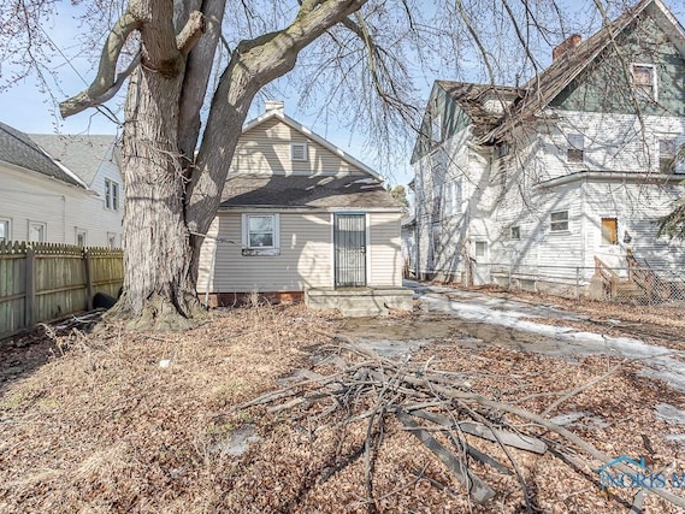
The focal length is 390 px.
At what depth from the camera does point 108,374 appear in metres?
4.50

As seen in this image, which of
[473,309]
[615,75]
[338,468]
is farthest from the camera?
[473,309]

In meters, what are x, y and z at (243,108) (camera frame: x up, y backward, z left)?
(2.91, -7.62, 1.94)

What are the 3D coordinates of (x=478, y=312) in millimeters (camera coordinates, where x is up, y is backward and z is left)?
(-1526, -10674, -3751)

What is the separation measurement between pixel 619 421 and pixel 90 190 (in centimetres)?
1978

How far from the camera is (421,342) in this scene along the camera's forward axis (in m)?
6.81

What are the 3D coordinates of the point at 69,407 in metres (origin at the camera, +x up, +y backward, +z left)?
(-1.44, -3.71, 2.61)

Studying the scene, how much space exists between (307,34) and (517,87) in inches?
173

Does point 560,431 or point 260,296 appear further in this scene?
point 260,296

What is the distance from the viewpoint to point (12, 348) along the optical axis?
6.06 meters

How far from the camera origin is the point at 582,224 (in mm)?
13276

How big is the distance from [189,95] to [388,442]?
274 inches

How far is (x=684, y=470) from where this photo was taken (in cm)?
283

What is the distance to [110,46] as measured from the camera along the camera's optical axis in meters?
5.50

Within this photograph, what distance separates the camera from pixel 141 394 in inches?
157

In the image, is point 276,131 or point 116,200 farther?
point 116,200

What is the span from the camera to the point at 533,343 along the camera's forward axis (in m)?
6.86

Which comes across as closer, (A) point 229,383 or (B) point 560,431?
(B) point 560,431

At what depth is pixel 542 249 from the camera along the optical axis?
15.3 meters

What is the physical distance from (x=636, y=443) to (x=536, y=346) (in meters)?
3.61

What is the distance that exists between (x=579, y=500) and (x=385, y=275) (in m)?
9.94

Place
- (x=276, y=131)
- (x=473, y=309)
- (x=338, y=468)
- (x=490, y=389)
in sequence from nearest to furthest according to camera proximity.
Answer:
1. (x=338, y=468)
2. (x=490, y=389)
3. (x=473, y=309)
4. (x=276, y=131)

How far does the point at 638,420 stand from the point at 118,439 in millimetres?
4571
